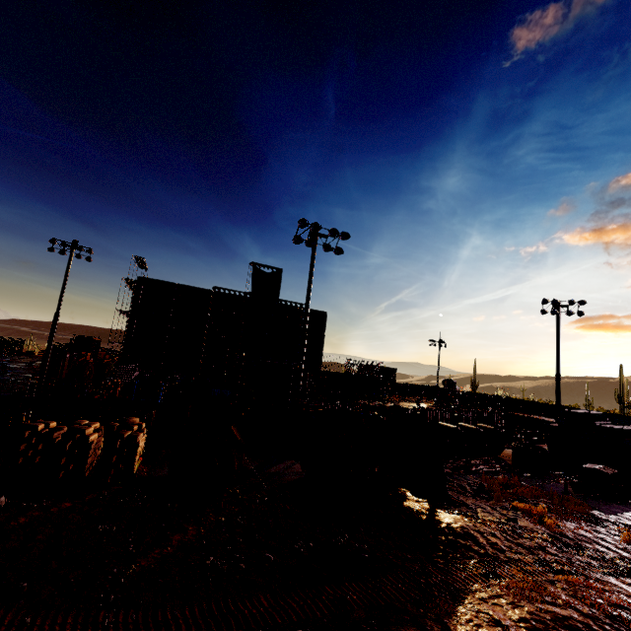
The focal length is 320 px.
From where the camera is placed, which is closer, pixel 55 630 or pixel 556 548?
pixel 55 630

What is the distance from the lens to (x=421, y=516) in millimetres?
9758

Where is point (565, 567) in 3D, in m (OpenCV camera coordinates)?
(6.36, 6.41, 8.02)

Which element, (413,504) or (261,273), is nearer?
(413,504)

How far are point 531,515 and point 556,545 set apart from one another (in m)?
2.16

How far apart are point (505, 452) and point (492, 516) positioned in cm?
1273

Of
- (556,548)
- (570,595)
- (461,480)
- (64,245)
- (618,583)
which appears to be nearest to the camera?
(570,595)

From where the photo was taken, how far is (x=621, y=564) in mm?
8539

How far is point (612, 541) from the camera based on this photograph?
9.87 m

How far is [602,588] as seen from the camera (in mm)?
7371

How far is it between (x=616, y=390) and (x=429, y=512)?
6022 centimetres

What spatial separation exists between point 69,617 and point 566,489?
57.9 feet

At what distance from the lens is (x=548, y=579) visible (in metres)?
7.52

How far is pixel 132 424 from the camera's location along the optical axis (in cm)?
1194

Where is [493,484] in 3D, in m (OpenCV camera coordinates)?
(7.84, 7.44, 13.89)

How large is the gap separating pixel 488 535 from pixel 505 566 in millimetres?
1316

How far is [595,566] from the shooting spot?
8258 millimetres

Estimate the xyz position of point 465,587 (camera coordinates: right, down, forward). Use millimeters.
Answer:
(3271, 5909, 6863)

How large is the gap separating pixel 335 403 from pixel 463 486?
2468cm

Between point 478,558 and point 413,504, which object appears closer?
point 478,558

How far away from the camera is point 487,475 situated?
50.2ft

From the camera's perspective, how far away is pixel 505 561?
805cm

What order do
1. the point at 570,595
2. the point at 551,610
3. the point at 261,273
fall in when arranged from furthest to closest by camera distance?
1. the point at 261,273
2. the point at 570,595
3. the point at 551,610
